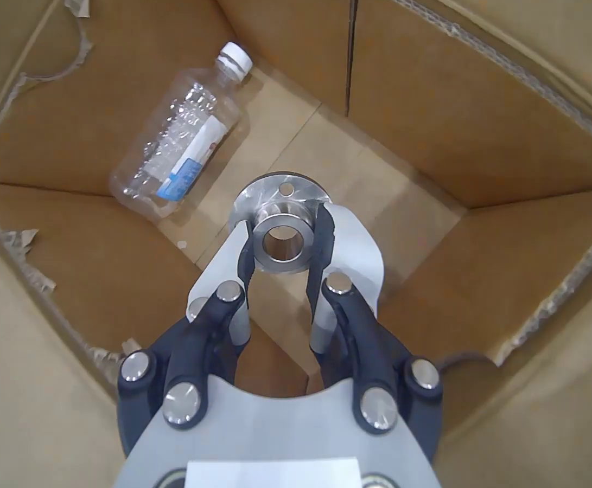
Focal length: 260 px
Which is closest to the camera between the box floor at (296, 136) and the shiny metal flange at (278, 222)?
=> The shiny metal flange
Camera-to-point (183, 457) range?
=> 0.051 meters
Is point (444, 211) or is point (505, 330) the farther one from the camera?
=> Point (444, 211)
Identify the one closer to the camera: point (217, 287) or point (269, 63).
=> Point (217, 287)
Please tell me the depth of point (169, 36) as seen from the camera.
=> 0.191 meters
